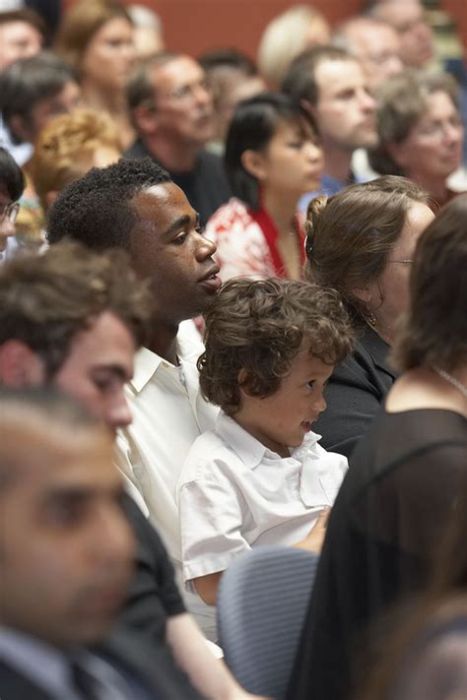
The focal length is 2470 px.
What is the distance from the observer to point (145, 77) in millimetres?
9516

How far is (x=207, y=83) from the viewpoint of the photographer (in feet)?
34.6

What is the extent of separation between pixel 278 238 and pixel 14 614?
5.40 m

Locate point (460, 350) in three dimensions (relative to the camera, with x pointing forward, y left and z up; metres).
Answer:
(3.34, -0.31, 0.00)

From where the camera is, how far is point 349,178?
9.17 m

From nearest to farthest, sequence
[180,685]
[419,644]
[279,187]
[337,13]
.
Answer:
[419,644] < [180,685] < [279,187] < [337,13]

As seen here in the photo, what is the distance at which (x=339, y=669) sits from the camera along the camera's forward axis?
10.7 ft

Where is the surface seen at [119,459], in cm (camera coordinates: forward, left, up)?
(434, 20, -19)

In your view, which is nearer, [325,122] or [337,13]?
[325,122]

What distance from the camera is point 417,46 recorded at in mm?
13477

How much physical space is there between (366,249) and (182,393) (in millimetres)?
457

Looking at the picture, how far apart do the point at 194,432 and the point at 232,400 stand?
236 millimetres

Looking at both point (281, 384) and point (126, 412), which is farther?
point (281, 384)

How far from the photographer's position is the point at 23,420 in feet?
7.93

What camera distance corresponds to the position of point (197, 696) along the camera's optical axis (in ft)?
9.61

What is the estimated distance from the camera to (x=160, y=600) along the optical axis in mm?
3268

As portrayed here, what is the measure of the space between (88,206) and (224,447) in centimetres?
64

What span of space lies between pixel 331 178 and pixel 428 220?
4173 mm

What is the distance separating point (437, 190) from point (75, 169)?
2219 mm

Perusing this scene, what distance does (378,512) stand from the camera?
3193 mm

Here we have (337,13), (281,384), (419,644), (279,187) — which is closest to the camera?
(419,644)

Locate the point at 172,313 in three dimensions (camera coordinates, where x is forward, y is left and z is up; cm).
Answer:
(477, 12, 7)

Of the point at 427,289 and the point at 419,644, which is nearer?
the point at 419,644
